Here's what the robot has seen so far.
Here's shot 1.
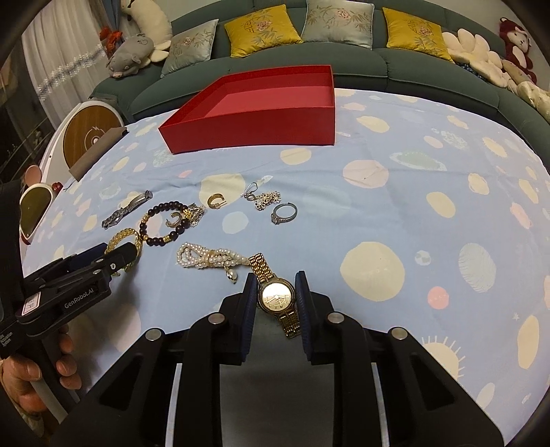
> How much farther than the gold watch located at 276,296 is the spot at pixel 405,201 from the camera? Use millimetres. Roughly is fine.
54 millimeters.
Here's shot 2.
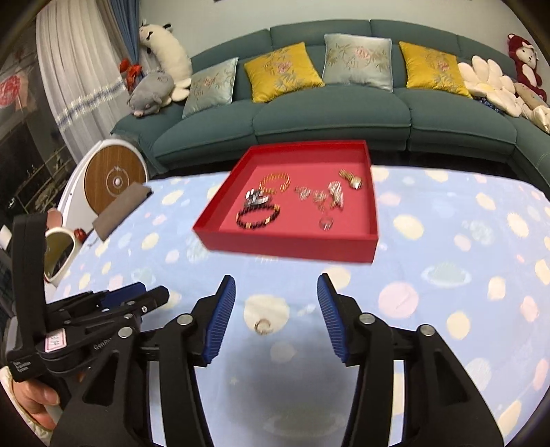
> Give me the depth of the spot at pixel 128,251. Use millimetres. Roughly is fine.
361 millimeters.
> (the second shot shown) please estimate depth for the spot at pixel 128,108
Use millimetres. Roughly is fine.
1147 millimeters.
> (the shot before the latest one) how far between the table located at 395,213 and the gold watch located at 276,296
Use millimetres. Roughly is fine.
123 millimeters.
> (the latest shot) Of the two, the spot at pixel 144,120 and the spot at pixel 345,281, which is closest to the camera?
The spot at pixel 345,281.
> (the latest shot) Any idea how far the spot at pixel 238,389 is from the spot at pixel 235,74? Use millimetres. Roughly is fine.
1556 millimeters.
